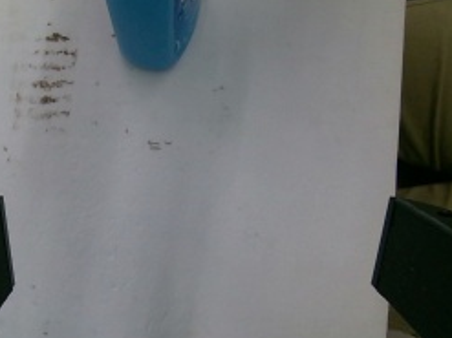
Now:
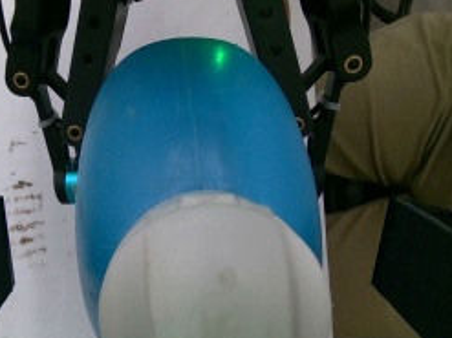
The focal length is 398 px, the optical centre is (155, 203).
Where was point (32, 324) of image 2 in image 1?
[34, 198]
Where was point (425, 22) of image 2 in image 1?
out of view
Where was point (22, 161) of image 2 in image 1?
[63, 13]
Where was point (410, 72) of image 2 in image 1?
out of view
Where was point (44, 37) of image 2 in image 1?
out of view
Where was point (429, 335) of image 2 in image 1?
on the gripper
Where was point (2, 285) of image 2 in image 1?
on the gripper
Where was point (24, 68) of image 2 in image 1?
out of view
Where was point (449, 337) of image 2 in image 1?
on the gripper
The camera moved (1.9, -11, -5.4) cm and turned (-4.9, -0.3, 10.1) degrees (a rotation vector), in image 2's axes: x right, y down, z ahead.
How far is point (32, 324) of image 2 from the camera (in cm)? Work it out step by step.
Match in image 1: (34, 198)
Lens distortion: small
Without the rotation = (34, 198) rotated by (4.9, 0.3, -10.1) degrees = (34, 185)
Shift in y = 185 - 324 = -139 px
Pixels from centre = 185 - 203 = -18 px
Depth = (focal length · move down - pixels from centre · move ahead) / shift = (398 · (-11) - (-18) · (-5.4)) / (-139) = (-4378 - 97.2) / (-139) = -4475.2 / (-139) = 32.2 cm
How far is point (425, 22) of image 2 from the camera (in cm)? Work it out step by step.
Match in image 1: out of view, so can't triangulate
Depth ≈ 43.1 cm
